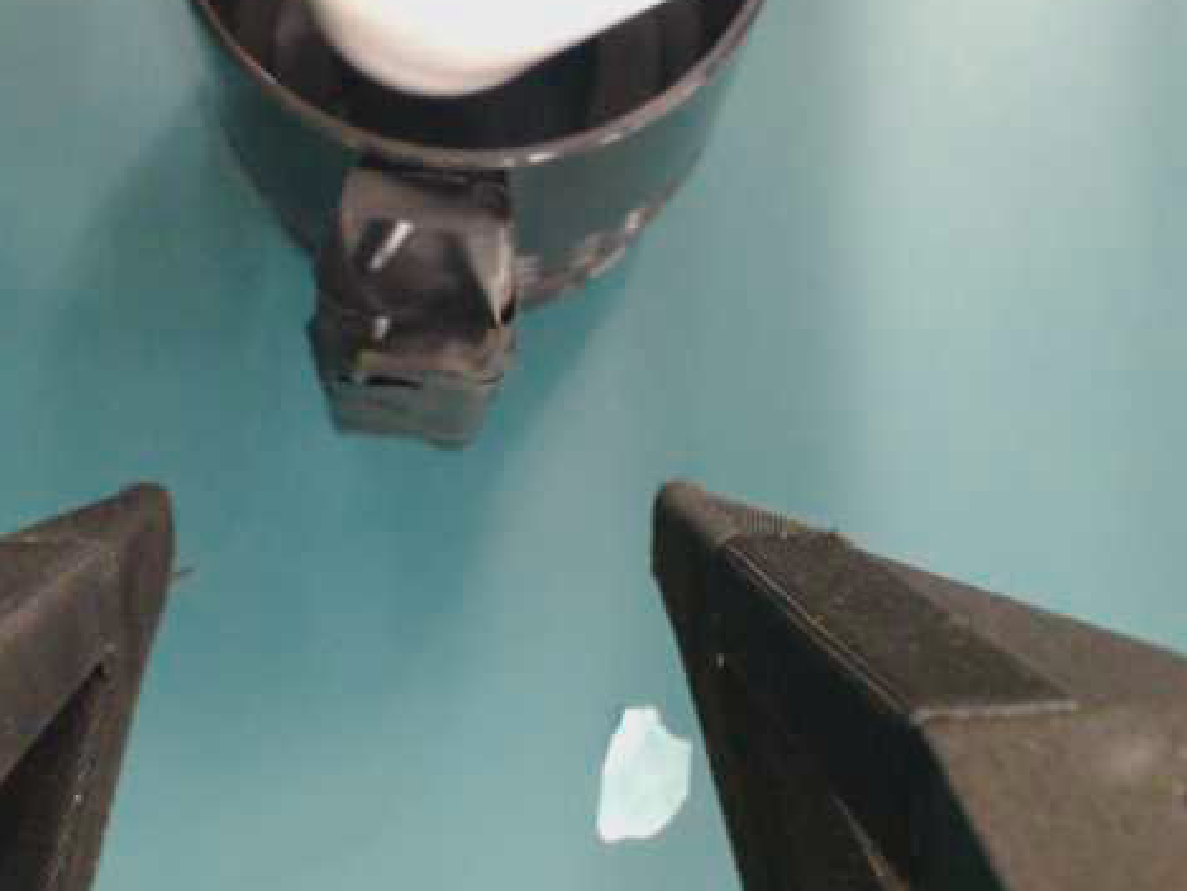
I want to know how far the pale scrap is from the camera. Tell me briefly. 215mm, roughly.
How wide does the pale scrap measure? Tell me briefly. Best guess: 13mm.
